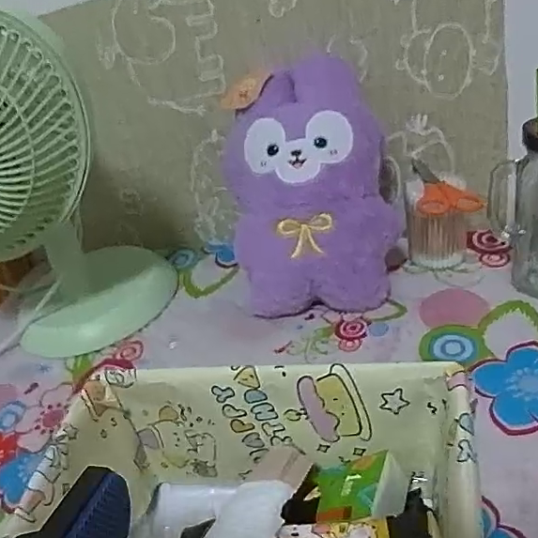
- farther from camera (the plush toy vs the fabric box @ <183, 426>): plush toy
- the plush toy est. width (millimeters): 122
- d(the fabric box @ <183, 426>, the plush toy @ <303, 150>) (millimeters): 253
